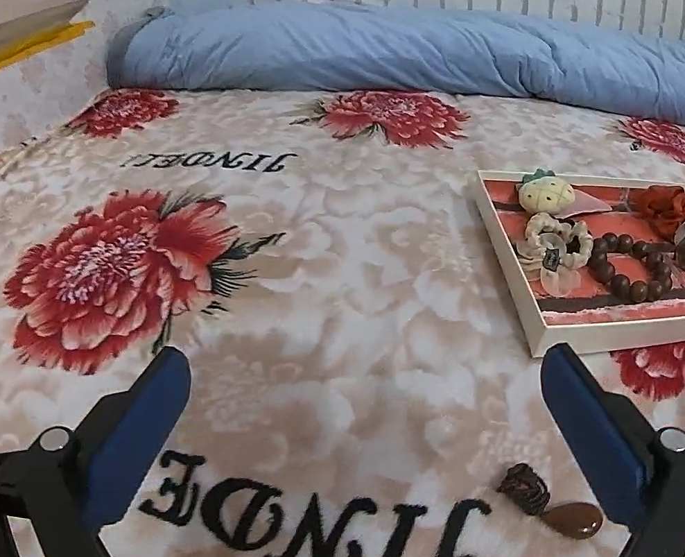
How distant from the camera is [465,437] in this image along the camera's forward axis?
0.25 m

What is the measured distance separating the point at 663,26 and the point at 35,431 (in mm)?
1646

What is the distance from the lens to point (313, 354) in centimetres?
31.1

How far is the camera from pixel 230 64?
79.6 cm

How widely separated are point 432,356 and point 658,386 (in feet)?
0.61

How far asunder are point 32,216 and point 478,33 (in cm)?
86.1

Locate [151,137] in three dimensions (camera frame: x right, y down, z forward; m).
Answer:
(-0.341, -0.239, 0.675)

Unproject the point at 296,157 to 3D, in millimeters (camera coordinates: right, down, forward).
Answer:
(-64, -164, 570)

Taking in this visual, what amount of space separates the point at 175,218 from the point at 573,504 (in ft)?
1.50

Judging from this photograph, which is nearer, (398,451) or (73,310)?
(398,451)

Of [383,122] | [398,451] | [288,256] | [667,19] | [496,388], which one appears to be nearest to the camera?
[398,451]

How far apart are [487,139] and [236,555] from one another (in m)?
0.62

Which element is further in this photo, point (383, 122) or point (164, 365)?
point (383, 122)

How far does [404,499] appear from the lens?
0.23m

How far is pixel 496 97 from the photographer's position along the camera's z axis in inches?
30.13

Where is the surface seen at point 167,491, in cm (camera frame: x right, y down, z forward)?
(-10.8, 13.4, 22.7)

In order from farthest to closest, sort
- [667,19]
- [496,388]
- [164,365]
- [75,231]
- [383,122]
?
1. [667,19]
2. [383,122]
3. [75,231]
4. [496,388]
5. [164,365]

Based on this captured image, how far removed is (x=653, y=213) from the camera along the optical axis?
1.346 ft

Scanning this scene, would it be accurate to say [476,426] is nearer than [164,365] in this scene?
No

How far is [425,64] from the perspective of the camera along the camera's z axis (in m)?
0.75

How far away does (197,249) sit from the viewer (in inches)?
15.94

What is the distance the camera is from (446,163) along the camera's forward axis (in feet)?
1.78

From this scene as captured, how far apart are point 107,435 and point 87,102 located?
3.268 ft
